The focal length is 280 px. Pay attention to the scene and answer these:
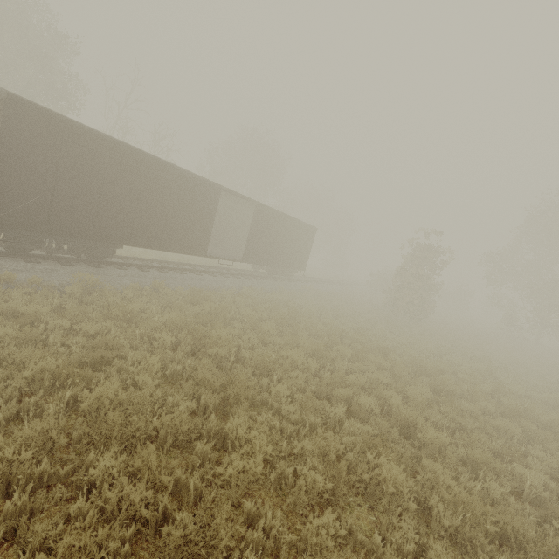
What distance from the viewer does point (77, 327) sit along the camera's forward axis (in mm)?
6562

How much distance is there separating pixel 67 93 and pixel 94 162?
55.2 feet

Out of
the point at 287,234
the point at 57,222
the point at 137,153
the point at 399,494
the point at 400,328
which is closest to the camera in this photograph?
the point at 399,494

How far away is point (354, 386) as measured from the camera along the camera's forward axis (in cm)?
754

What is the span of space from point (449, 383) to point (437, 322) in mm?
16257

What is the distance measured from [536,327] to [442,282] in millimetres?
9019

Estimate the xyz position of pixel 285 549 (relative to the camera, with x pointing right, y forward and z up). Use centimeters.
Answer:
(7, 337, -326)

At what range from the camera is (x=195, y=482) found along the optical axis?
143 inches

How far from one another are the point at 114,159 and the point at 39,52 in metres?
18.1

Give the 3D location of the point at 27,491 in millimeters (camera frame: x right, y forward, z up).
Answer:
(-2775, 3078, -2333)

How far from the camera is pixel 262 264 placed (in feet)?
59.8

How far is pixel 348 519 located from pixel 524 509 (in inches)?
148

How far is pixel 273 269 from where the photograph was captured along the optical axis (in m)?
20.6

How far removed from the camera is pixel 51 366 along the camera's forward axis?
466 cm

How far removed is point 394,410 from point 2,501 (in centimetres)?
673

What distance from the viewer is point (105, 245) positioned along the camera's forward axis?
10.9 meters

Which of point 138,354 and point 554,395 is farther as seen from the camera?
point 554,395

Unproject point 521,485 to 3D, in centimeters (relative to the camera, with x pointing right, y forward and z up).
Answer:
(479, 555, -408)

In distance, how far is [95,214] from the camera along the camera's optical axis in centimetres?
996

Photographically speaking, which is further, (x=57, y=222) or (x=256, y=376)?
(x=57, y=222)

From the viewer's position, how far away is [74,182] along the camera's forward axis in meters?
9.21

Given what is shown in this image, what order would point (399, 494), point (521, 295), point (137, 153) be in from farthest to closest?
point (521, 295), point (137, 153), point (399, 494)

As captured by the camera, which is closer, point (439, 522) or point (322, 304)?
point (439, 522)
